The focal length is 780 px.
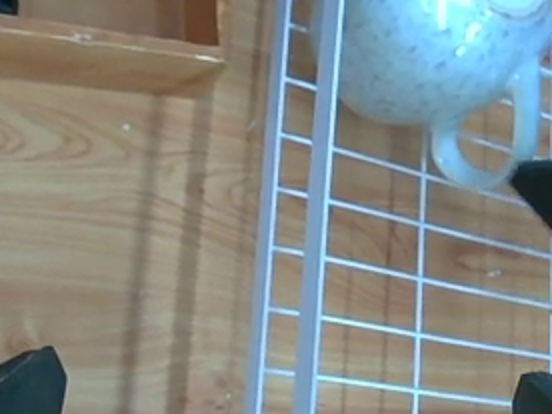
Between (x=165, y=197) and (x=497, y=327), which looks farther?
(x=497, y=327)

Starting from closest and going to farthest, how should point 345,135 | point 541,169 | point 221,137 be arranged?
point 541,169 → point 221,137 → point 345,135

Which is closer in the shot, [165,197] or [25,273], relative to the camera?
[25,273]

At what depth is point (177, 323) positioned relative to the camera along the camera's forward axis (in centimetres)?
35.9

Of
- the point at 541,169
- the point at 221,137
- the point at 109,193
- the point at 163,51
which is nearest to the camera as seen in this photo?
the point at 541,169

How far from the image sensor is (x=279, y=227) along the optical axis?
393mm

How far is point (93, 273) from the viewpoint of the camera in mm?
348

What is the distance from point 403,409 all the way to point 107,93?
21.6 cm

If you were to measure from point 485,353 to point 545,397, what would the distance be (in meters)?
0.313

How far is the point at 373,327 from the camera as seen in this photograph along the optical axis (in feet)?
1.312

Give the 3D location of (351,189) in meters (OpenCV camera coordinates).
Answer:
(0.040, -0.009, 0.418)

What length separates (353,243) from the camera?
0.411 metres

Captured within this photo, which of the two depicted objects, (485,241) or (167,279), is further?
(485,241)

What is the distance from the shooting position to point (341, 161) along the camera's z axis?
16.44 inches

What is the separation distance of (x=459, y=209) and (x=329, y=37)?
171mm

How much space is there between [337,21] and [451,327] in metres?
0.193

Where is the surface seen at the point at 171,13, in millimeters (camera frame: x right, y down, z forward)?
(-51, -93, 391)

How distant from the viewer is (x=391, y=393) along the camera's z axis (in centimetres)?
39.9

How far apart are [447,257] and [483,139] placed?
0.075m

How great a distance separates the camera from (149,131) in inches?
14.79

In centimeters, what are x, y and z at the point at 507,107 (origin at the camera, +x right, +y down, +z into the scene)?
(14.0, -6.0, 47.8)

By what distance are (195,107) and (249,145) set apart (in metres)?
0.032

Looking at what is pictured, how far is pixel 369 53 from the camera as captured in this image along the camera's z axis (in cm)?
32.1
